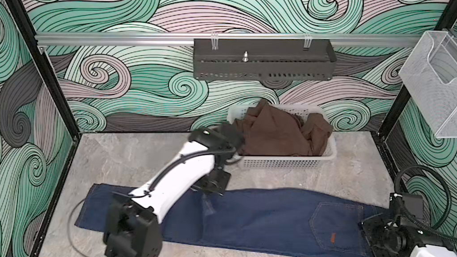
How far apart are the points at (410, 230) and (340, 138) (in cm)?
68.6
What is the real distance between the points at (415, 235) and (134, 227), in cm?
50.8
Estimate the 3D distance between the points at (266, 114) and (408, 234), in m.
0.65
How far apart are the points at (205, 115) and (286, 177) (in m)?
0.38
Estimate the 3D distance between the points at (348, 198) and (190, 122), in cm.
63.1
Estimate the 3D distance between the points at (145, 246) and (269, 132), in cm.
71.2
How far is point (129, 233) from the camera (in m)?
0.57
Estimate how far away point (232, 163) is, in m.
0.80
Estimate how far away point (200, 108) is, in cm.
121.0
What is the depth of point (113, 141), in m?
1.23
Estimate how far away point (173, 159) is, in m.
0.61
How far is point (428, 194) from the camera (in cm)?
104.3
